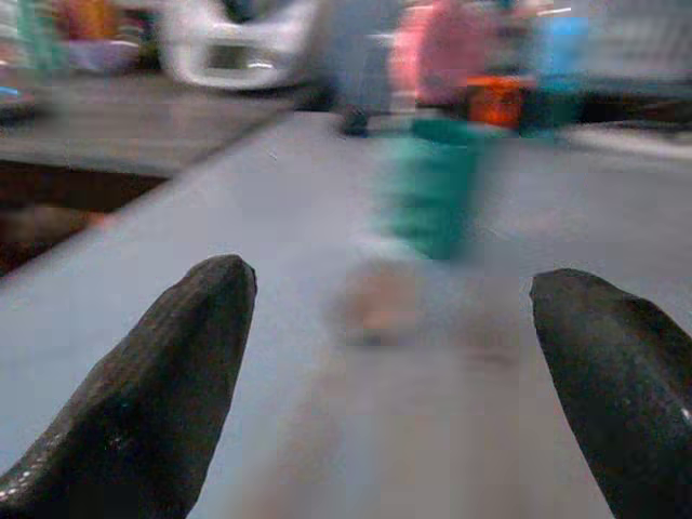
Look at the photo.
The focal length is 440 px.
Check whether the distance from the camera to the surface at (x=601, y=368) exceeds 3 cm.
Yes

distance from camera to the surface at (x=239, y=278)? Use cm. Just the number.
9.4

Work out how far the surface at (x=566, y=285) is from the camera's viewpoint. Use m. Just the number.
0.091

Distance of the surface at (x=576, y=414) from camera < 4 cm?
No

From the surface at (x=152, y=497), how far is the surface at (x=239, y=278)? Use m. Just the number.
0.043

